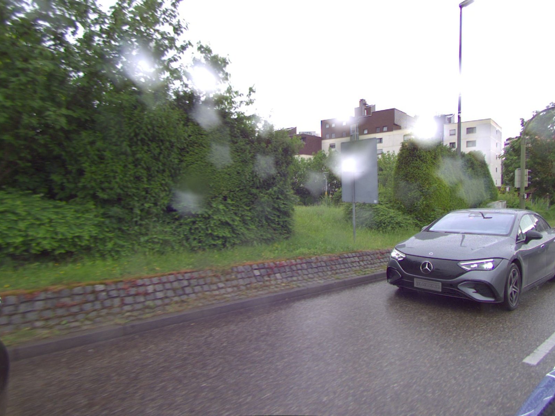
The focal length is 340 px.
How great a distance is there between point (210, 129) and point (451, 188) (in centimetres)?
958

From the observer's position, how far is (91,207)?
6169 mm

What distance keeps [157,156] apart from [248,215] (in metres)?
2.35

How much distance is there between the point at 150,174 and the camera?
6665 mm

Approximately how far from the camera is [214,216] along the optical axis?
714cm

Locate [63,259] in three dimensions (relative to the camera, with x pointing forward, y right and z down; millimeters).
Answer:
(5627, -3466, 800)

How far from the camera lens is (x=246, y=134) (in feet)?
28.1

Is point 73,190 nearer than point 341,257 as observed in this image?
Yes

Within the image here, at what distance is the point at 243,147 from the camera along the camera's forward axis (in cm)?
818

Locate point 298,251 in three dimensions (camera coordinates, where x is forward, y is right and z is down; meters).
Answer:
(7.03, 0.44, 0.85)

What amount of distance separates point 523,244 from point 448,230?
1.17 metres

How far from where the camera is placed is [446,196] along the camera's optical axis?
1248 cm

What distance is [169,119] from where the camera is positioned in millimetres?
6701

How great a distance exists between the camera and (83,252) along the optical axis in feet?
19.0

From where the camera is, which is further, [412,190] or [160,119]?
[412,190]

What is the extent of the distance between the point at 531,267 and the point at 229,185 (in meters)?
5.76

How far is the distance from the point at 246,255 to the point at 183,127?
3.03m

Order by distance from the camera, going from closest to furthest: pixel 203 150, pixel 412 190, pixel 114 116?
pixel 114 116
pixel 203 150
pixel 412 190

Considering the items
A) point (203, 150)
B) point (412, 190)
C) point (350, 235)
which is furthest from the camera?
point (412, 190)

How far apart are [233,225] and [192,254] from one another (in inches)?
47.6

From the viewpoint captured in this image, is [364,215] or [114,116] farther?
[364,215]

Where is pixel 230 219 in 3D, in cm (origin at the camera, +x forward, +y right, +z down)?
(747, -102, 25)

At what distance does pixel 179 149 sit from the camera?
727 cm
